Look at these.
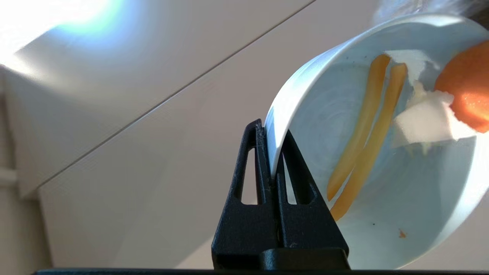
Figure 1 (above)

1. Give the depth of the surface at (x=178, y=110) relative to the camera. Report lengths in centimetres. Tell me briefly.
Maybe 42.0 cm.
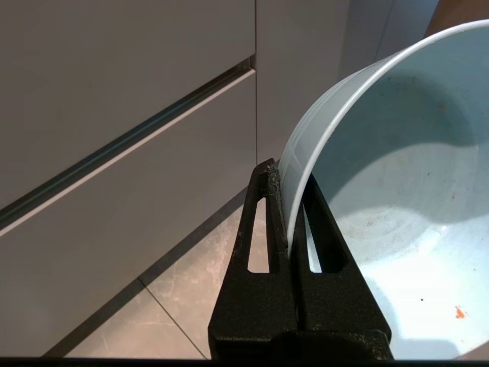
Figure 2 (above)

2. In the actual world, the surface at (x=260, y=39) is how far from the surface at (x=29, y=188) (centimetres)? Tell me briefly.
Somewhere around 40.9 cm.
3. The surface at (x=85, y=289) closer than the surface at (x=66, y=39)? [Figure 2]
No.
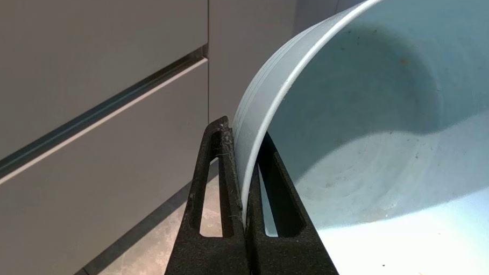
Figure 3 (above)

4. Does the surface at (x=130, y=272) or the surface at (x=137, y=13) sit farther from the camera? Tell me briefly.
The surface at (x=130, y=272), I'd say.
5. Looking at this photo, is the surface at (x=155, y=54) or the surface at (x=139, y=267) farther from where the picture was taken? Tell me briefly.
Looks like the surface at (x=139, y=267).
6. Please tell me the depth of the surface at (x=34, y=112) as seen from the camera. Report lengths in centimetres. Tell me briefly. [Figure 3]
Depth: 41.6 cm.
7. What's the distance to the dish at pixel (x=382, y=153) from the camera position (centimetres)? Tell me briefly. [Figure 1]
Its depth is about 19.3 cm.
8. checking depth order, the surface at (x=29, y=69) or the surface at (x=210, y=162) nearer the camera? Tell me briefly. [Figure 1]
It's the surface at (x=210, y=162).
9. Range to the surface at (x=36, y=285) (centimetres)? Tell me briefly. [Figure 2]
Depth: 49.0 cm.
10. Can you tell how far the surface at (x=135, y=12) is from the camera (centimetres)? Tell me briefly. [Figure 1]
Around 53.5 cm.
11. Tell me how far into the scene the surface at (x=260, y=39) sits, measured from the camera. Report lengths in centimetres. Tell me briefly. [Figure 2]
55.8 cm or so.
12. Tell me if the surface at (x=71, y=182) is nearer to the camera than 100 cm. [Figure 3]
Yes.
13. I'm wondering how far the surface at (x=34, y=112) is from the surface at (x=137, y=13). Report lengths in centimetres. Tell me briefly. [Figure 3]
Straight line: 19.1 cm.
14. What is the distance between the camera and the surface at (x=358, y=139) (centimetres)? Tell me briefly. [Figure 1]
Roughly 18.4 cm.
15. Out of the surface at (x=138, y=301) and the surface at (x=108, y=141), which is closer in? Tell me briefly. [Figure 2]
The surface at (x=108, y=141) is nearer the lens.
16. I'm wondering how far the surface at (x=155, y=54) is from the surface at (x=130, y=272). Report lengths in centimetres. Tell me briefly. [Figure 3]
I'd say 50.8 cm.
